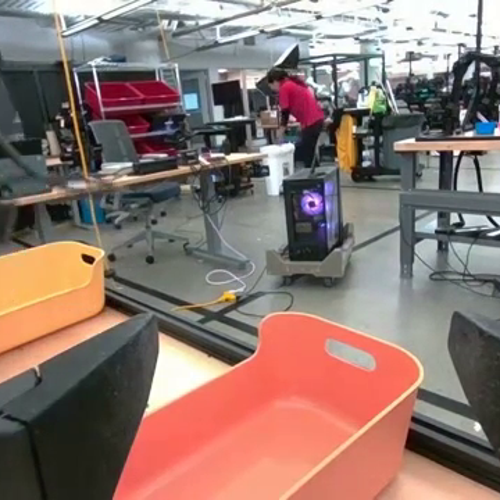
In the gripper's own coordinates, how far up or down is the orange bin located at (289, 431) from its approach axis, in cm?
19.7 centimeters down
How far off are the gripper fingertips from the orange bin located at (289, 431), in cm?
26.9 centimeters
